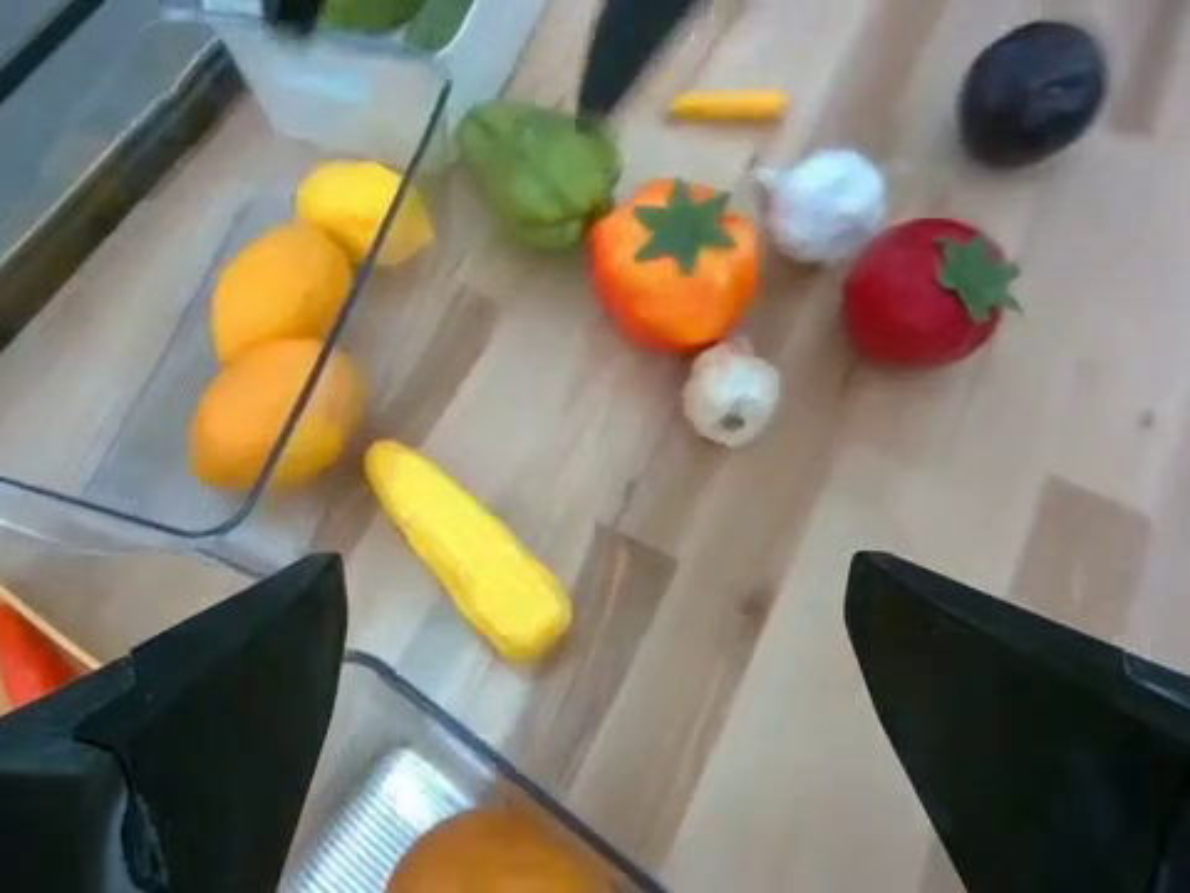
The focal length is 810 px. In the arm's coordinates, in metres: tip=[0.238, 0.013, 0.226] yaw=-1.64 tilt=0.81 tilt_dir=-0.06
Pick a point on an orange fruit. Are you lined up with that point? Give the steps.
Orange fruit: at (281, 288)
Going straight down, the gripper lands at: (555, 767)
Error right in the picture ≈ -0.122 m
Error up in the picture ≈ 0.198 m
Picture right, in the arm's axes = (cos(yaw), sin(yaw)) = (cos(-1.64), sin(-1.64)) = (-0.069, -0.998)
Picture up, in the arm's axes = (-sin(yaw), cos(yaw)) = (0.998, -0.069)
Move = error right * picture right + error up * picture up = -0.122 * (-0.069, -0.998) + 0.198 * (0.998, -0.069) = (0.206, 0.108) m
Target = tip + move = (0.238, 0.013) + (0.206, 0.108) = (0.444, 0.121) m
Distance to move = sqrt(0.206^2 + 0.108^2) = 0.233 m
Lined up (within 0.02 m)? 0.233 >= 0.02, so no
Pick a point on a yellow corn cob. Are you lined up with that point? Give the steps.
Yellow corn cob: at (506, 594)
Going straight down, the gripper lands at: (555, 767)
Error right in the picture ≈ -0.019 m
Error up in the picture ≈ 0.061 m
Picture right, in the arm's axes = (cos(yaw), sin(yaw)) = (cos(-1.64), sin(-1.64)) = (-0.069, -0.998)
Picture up, in the arm's axes = (-sin(yaw), cos(yaw)) = (0.998, -0.069)
Move = error right * picture right + error up * picture up = -0.019 * (-0.069, -0.998) + 0.061 * (0.998, -0.069) = (0.062, 0.015) m
Target = tip + move = (0.238, 0.013) + (0.062, 0.015) = (0.300, 0.028) m
Distance to move = sqrt(0.062^2 + 0.015^2) = 0.064 m
Lined up (within 0.02 m)? 0.064 >= 0.02, so no
